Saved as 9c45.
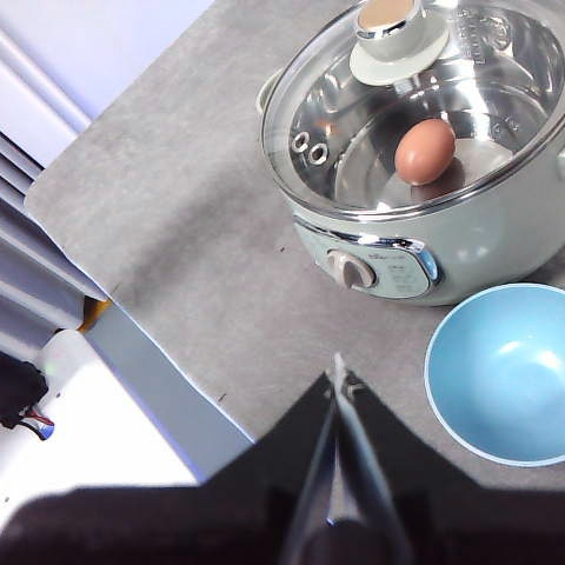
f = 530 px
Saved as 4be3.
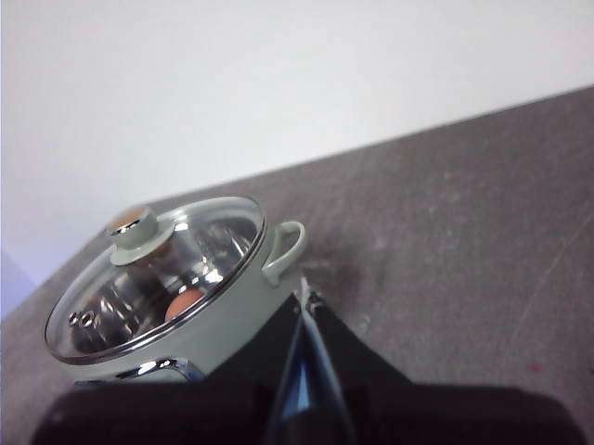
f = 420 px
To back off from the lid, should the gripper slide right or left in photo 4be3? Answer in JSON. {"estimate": "right"}
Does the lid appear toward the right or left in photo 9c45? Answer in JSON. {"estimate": "right"}
